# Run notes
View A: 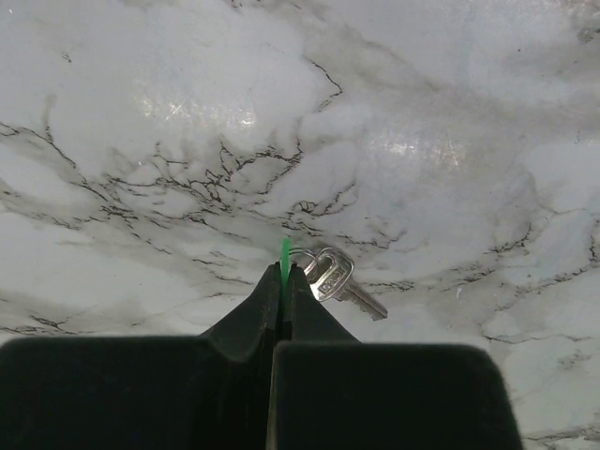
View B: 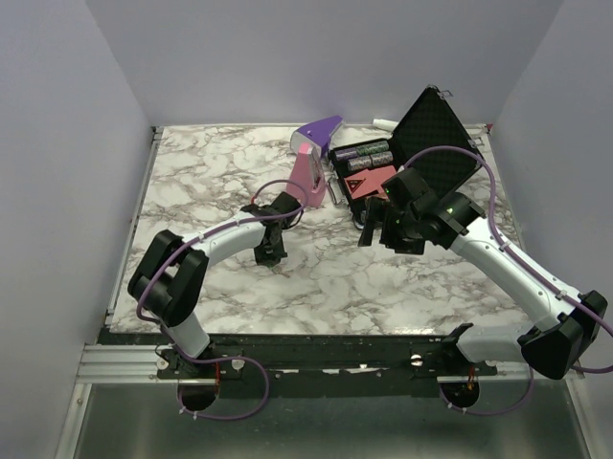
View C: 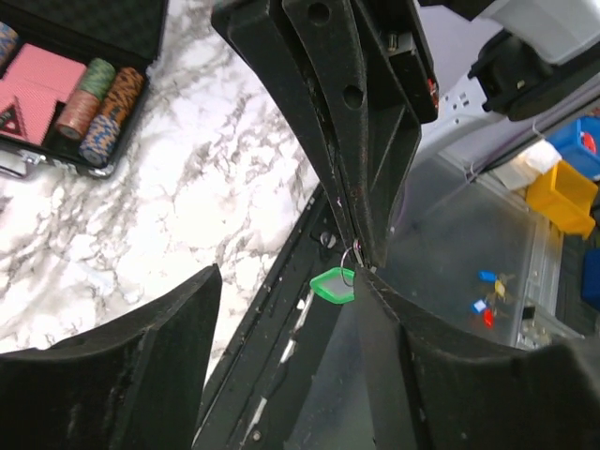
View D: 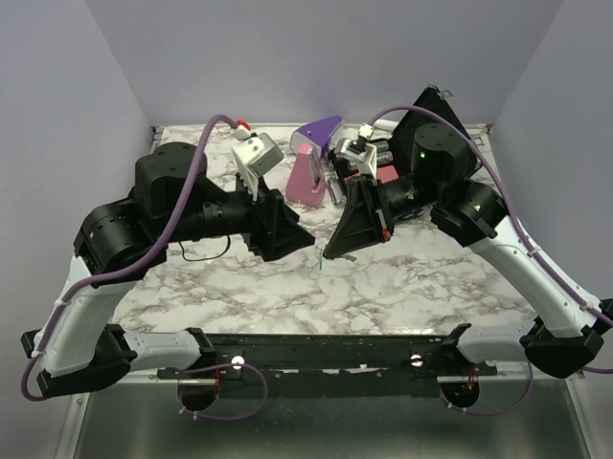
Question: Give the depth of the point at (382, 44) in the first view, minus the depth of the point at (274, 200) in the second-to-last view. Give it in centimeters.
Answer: -55.2

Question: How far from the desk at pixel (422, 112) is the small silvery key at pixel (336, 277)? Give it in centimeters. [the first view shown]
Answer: 7.9

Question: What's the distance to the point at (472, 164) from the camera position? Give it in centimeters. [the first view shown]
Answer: 13.8

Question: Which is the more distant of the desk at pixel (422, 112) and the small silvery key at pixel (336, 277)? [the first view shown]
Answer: small silvery key

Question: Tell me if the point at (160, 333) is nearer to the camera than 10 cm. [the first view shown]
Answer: nope

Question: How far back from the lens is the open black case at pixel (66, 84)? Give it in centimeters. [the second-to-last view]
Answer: 57.8

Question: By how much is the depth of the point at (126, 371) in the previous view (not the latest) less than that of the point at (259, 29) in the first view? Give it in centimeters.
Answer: 4.6

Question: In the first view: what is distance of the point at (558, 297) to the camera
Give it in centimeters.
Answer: 17.3

